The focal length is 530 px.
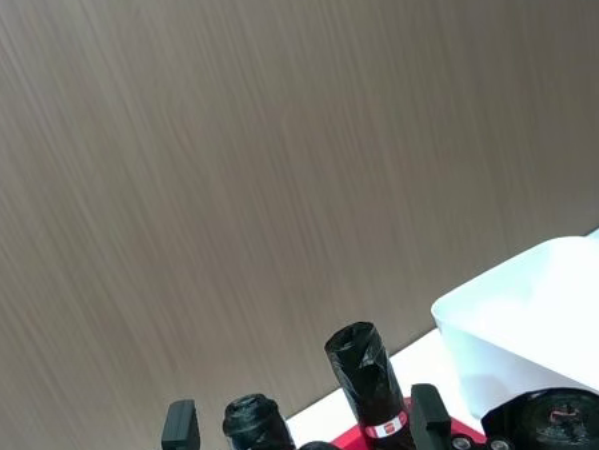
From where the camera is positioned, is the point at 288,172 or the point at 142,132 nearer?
the point at 142,132

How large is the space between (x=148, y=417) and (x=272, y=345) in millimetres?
153

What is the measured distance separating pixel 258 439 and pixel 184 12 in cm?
39.5

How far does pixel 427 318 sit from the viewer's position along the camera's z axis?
695mm

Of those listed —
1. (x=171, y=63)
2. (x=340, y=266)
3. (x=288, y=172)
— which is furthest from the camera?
(x=340, y=266)

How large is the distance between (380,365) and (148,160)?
11.46 inches

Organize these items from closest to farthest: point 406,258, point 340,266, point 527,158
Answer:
point 340,266 < point 406,258 < point 527,158

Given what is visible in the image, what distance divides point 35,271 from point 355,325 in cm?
29.5

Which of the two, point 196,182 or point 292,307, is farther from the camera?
point 292,307

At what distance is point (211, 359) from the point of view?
0.562 meters

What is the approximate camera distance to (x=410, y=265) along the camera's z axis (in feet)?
2.201

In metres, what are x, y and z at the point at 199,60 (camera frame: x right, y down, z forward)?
(-0.099, -0.163, 0.522)

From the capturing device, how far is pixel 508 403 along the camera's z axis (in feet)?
0.931

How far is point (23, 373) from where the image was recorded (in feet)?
1.563

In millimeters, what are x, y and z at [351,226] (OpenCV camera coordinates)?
(61, 2, 625)

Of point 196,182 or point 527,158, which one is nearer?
point 196,182

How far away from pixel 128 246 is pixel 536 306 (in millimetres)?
437

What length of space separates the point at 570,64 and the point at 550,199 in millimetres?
192

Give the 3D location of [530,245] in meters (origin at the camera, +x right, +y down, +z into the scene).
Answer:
(0.334, 0.029, 0.768)

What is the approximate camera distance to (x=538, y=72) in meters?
0.733

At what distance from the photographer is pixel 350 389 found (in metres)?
0.399

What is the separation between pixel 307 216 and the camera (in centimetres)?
59.7

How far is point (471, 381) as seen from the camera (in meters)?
0.489
